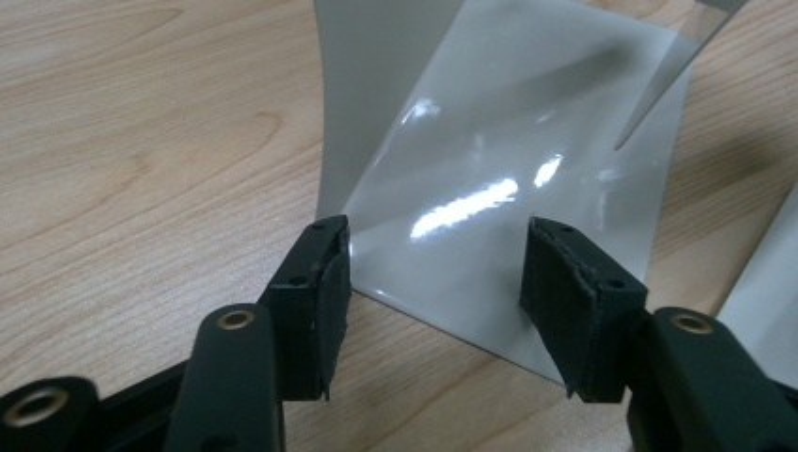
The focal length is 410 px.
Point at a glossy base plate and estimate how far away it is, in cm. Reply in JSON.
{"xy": [497, 153], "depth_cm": 12.8}
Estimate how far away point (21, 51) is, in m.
0.14
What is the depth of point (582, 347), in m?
0.07
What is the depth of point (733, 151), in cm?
13.1
